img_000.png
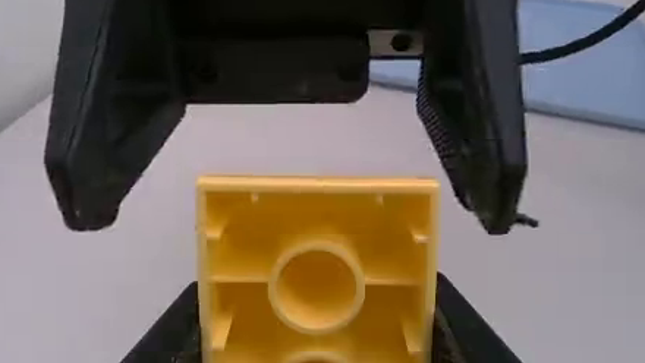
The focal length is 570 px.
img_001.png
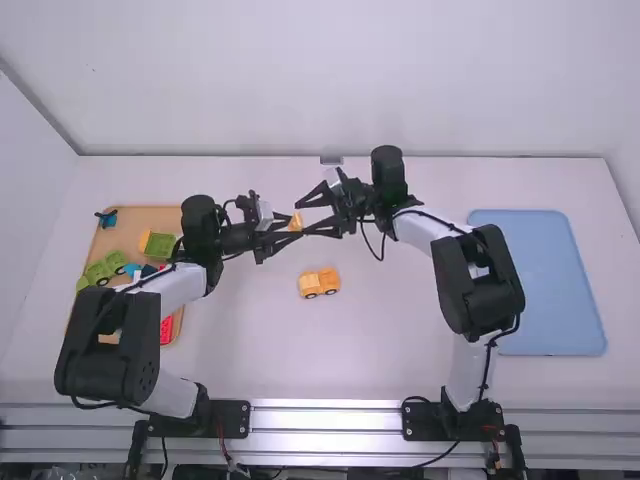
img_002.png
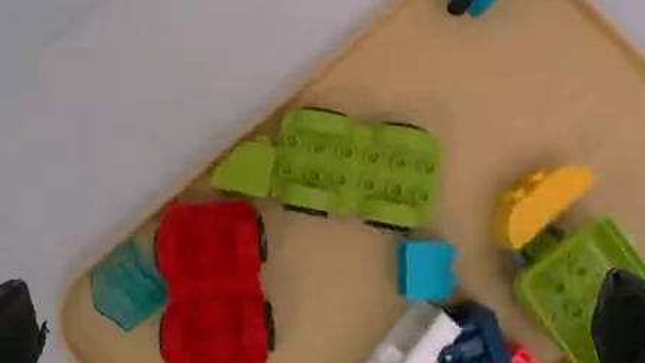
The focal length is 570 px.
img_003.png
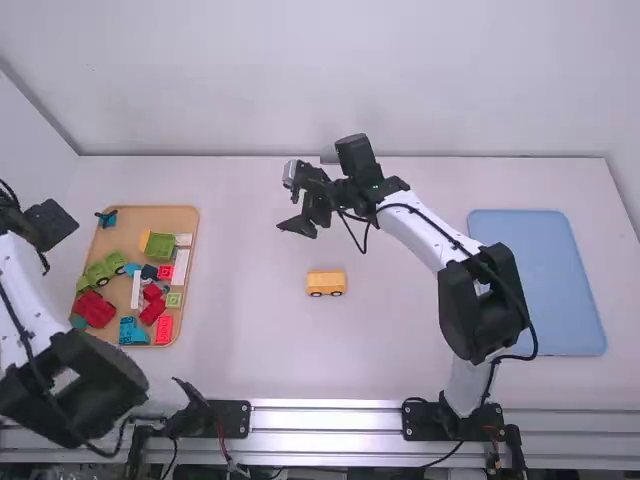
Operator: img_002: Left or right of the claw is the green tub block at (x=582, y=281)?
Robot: Confirmed: right.
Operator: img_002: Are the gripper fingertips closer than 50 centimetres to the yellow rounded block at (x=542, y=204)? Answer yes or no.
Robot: Yes.
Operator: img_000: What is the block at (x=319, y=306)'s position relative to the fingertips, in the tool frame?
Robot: It's 0.0 centimetres to the right, 1.2 centimetres up and 1.1 centimetres back.
